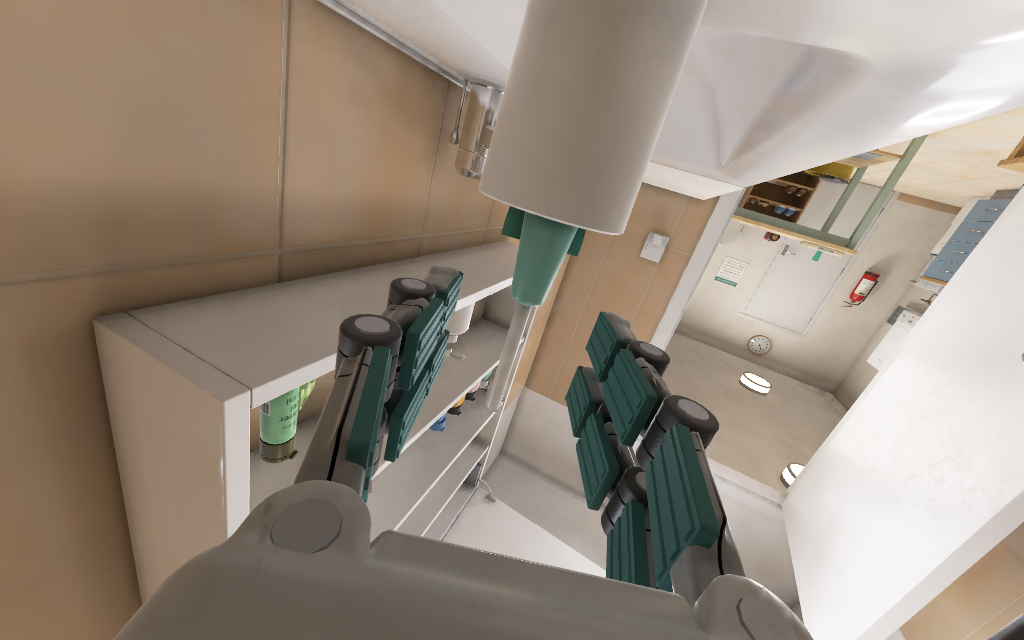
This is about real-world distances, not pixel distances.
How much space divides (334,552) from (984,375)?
170.2 centimetres

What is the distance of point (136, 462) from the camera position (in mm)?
307

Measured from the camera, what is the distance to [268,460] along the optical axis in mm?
319

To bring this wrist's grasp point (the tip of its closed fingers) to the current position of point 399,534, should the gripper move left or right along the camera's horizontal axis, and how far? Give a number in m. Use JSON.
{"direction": "left", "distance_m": 0.017}

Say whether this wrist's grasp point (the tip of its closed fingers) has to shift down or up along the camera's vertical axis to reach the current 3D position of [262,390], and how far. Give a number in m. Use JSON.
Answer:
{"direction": "down", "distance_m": 0.033}

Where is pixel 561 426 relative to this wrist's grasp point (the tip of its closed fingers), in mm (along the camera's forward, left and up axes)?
(2008, -288, -607)

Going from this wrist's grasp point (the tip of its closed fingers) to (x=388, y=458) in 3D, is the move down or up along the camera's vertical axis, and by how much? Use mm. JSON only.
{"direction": "down", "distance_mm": 27}

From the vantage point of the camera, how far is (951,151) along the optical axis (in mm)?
2751

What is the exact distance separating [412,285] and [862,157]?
4121 mm

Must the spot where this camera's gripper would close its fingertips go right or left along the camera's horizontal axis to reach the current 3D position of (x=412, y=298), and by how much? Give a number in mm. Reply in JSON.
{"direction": "left", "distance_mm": 34}

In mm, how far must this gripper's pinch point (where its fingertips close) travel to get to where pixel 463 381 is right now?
594

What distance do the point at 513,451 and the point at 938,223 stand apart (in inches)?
229.73

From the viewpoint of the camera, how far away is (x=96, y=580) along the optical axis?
34.7 cm

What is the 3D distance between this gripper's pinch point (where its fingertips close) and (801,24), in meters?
0.187

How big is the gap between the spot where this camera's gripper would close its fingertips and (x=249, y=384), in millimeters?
212

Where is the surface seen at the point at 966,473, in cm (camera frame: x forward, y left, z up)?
(95.7, -118.0, -39.8)

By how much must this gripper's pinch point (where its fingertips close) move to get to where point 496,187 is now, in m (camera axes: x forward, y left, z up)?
(0.017, 0.009, 0.075)

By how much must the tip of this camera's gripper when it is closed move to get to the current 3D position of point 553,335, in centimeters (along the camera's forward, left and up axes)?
(187.3, -22.6, -6.9)

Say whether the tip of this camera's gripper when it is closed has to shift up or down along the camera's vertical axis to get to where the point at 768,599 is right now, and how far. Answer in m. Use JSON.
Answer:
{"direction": "down", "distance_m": 0.025}

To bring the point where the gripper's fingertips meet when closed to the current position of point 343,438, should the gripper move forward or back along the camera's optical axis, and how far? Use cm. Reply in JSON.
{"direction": "back", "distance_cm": 8.7}
